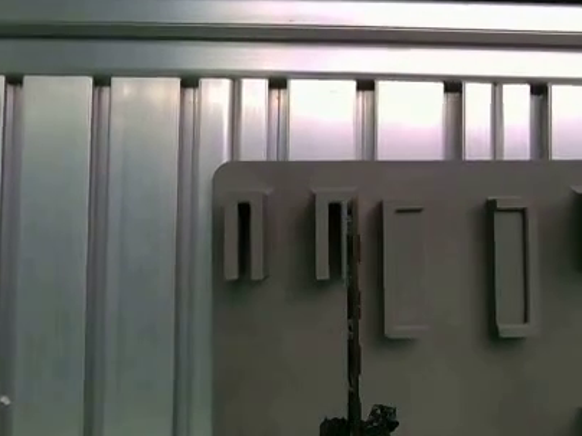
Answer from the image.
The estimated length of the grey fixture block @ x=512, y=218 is 5.7 centimetres.
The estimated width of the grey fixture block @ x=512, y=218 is 1.8 centimetres.
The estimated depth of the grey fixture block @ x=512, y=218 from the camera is 24.0 centimetres.
